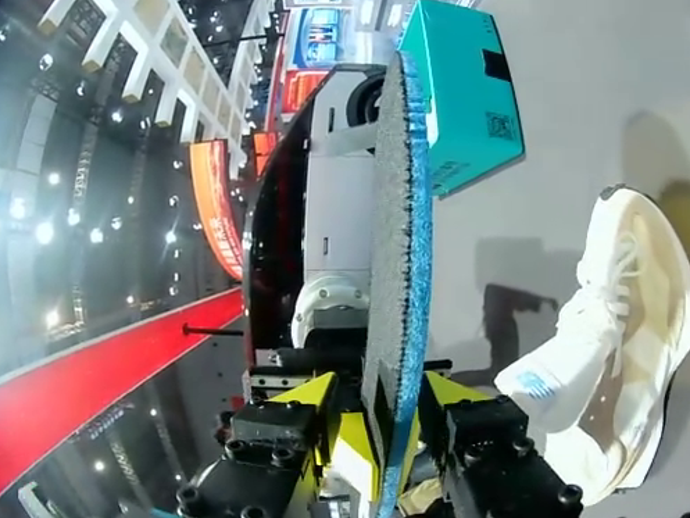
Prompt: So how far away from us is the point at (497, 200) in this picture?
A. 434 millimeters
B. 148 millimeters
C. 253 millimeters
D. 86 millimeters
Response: A

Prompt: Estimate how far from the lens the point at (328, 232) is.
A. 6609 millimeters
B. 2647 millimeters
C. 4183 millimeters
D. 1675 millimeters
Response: B

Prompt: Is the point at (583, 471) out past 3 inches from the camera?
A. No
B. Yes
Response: B

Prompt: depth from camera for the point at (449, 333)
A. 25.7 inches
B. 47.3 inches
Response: A

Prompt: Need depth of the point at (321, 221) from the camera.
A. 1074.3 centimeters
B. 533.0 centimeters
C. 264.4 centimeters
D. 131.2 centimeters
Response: C

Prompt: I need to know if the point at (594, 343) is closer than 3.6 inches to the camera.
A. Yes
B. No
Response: B

